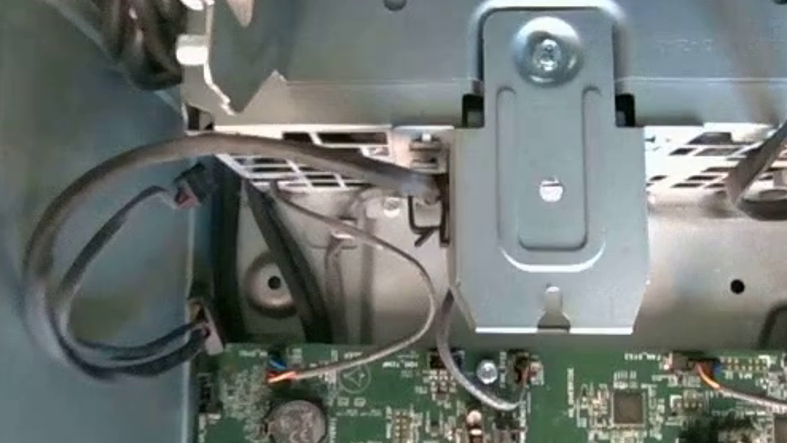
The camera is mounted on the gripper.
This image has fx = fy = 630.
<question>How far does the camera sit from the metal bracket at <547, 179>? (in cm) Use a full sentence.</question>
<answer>From the viewpoint of this photo, the metal bracket at <547, 179> is 16.0 centimeters away.</answer>
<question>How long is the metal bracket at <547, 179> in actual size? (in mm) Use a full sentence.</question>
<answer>In real life, the metal bracket at <547, 179> is about 83 millimeters long.</answer>
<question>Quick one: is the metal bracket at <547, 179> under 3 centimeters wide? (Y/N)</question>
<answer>N.</answer>
